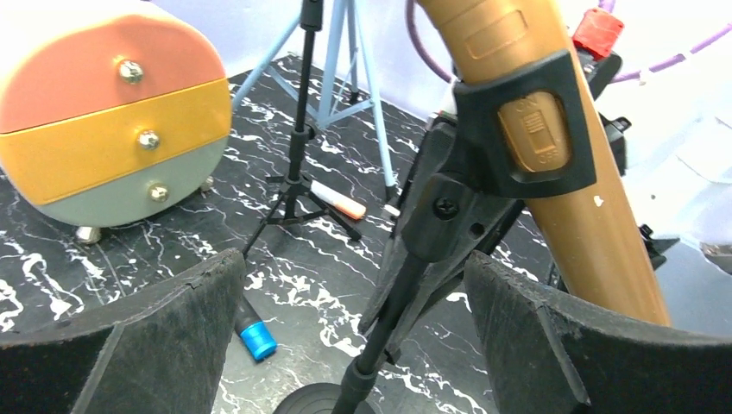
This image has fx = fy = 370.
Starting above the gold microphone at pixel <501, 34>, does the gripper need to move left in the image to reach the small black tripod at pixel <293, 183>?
yes
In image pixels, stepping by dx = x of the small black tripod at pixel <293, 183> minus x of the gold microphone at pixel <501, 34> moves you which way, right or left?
left
